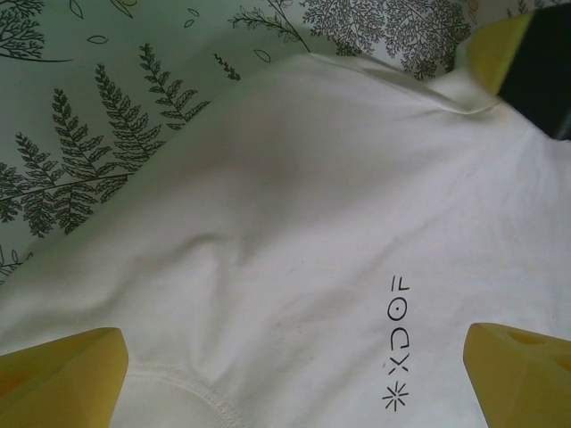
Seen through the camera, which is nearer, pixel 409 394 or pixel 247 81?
pixel 247 81

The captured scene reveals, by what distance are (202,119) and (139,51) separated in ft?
0.118

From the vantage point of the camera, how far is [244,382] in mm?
160

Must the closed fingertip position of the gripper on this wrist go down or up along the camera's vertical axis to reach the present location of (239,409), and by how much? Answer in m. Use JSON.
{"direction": "down", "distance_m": 0.056}

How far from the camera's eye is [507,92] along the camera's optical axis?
163mm

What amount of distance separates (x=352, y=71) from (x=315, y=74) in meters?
0.020

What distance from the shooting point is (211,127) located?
14.5cm

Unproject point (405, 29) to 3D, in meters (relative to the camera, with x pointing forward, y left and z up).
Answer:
(0.195, -0.066, 0.105)

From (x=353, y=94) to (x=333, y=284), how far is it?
0.309ft

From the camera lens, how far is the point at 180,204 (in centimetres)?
13.8

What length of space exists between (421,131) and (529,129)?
101 mm

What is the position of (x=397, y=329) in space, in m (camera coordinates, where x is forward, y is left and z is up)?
(0.197, -0.062, -0.066)

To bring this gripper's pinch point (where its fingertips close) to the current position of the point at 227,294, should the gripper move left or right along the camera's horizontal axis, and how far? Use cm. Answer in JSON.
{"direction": "left", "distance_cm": 2.8}

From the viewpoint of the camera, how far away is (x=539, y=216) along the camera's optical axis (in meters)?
0.250

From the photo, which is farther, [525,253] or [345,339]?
[525,253]

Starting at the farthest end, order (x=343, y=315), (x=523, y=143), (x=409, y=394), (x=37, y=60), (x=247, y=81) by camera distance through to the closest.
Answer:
(x=523, y=143), (x=409, y=394), (x=343, y=315), (x=247, y=81), (x=37, y=60)

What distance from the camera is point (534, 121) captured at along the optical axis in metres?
0.158

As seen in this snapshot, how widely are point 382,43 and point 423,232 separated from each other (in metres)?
0.108

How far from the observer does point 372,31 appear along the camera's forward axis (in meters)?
0.186

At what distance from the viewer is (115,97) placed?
0.136m

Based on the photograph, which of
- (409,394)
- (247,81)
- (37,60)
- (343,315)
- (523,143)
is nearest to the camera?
(37,60)

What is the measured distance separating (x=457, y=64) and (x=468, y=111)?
0.114 feet

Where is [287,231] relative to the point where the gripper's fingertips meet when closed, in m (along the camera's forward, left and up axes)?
(0.062, 0.002, 0.027)

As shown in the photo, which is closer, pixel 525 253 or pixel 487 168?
pixel 487 168

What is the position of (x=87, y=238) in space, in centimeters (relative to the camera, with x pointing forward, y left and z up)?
(12.6, 7.4, -0.9)

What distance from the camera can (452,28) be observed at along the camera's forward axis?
8.28 inches

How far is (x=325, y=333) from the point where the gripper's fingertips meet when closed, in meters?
0.089
